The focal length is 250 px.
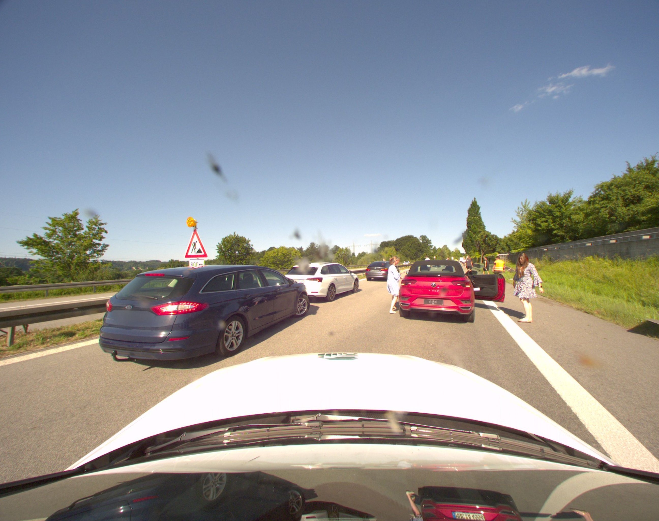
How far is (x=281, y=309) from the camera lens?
18.2 feet

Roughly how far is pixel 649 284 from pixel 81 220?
34.2m

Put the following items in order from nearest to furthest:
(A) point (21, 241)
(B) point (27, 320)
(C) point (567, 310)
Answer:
(B) point (27, 320) → (C) point (567, 310) → (A) point (21, 241)

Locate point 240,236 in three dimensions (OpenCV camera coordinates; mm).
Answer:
(-15212, -3600, 39945)

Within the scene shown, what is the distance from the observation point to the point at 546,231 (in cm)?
2427

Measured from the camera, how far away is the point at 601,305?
6844 millimetres

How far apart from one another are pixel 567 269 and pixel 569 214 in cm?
865

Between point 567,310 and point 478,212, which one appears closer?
point 567,310

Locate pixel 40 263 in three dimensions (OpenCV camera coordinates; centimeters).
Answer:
(-2237, 35, 1878)

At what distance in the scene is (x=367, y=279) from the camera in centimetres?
1824

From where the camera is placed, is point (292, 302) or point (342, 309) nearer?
point (292, 302)

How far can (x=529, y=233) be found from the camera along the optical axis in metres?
30.7

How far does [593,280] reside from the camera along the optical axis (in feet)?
41.7

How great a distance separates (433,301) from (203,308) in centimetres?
484

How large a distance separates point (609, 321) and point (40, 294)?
26.5 m

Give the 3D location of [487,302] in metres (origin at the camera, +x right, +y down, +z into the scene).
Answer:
(5.33, 1.50, 8.59)

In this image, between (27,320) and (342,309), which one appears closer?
(27,320)

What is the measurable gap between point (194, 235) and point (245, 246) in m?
32.4

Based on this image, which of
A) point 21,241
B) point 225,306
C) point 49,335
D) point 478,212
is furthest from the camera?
point 478,212

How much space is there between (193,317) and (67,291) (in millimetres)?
19940

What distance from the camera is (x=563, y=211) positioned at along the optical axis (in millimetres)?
22159

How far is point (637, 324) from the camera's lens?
17.9ft

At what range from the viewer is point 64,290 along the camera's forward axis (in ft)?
52.9
